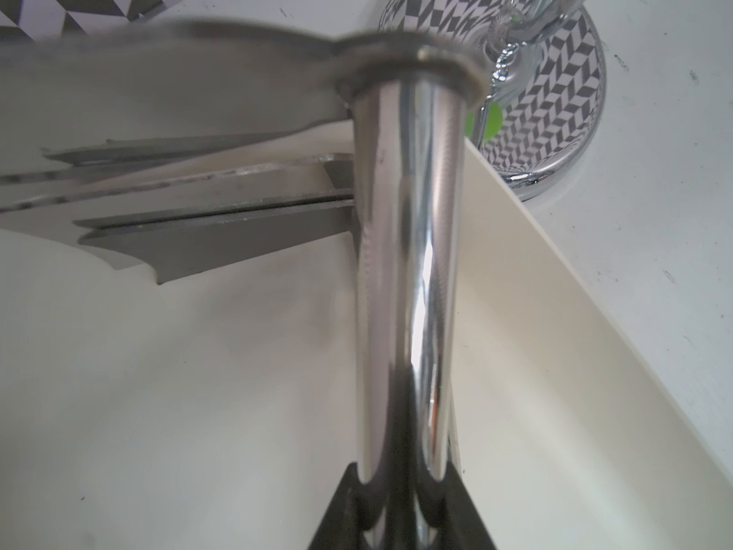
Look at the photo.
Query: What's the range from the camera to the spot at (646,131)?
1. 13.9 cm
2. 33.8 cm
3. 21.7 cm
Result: 3
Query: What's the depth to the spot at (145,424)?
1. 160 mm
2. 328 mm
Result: 1
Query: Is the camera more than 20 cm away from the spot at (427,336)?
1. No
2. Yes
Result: 1
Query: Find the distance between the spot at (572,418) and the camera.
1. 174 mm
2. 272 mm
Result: 1
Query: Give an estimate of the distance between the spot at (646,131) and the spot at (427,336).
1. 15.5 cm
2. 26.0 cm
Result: 2
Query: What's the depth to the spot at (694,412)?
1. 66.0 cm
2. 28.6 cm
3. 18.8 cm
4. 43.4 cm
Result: 3
